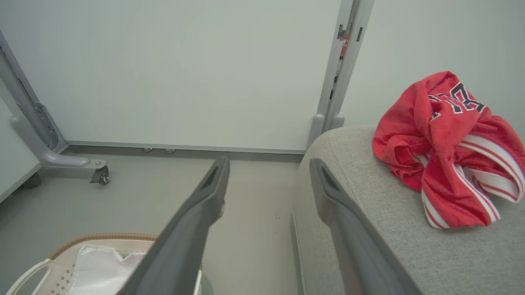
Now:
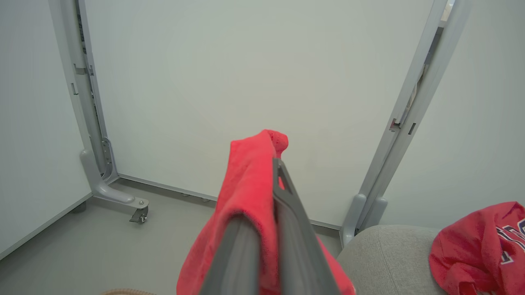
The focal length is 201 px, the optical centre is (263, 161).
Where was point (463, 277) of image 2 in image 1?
[398, 143]
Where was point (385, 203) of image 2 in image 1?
[342, 119]
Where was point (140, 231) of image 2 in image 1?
[105, 191]
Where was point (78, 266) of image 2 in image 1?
[47, 235]
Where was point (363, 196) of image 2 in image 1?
[321, 116]
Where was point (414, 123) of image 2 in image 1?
[361, 27]
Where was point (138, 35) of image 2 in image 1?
out of view
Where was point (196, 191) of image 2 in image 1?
[155, 142]
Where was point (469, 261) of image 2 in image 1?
[405, 132]
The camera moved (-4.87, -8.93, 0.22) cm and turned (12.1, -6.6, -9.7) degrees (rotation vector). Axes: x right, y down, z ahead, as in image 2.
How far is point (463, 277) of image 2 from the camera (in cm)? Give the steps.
In image 1: (398, 143)
Lens distortion: too large to triangulate
Depth by eye: about 24.5 cm
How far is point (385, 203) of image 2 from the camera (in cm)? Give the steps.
In image 1: (342, 119)
Lens distortion: small
Corrected for the turn = (342, 119) rotated by (-12.1, 6.6, 9.7) degrees = (371, 177)
Shift in y = 177 - 203 = -26 px
Pixels from centre = 177 - 161 = 16 px
Depth = (focal length * move down - pixels from centre * move ahead) / shift = (201 * (-8.93) - 16 * 0.22) / (-26) = (-1794.93 - 3.52) / (-26) = -1798.45 / (-26) = 69.2 cm
